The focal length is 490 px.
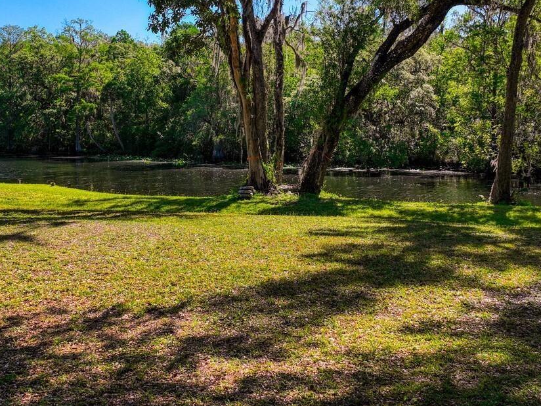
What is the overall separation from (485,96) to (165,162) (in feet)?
97.2

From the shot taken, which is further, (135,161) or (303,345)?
(135,161)

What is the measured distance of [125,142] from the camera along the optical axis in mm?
56617

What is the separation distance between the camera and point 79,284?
504 cm

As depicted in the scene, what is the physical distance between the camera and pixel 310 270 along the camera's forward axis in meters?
5.96

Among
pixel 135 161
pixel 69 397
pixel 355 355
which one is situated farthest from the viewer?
pixel 135 161

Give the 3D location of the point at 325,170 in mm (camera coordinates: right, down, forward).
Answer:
(1616, -1039, 15121)

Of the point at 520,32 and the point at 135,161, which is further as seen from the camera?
the point at 135,161

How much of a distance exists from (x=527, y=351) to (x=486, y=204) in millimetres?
12162

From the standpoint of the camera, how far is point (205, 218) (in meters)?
10.5

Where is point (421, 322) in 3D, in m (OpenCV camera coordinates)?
(1.25, 0.98, 4.38)

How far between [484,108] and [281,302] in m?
28.0

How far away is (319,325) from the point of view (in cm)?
423

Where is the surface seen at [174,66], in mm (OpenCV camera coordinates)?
(-10452, -14843, 51100)

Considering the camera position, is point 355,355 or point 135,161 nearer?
point 355,355

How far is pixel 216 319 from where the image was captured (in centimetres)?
426

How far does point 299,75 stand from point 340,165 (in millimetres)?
24939

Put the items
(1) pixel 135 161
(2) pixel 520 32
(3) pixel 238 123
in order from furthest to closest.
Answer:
(1) pixel 135 161 → (3) pixel 238 123 → (2) pixel 520 32

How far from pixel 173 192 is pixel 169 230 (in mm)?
18264

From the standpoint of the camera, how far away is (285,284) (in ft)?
17.6

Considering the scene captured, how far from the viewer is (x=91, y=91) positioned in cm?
5447

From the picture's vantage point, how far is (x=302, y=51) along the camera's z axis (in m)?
18.4

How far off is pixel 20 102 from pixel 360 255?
61058 millimetres
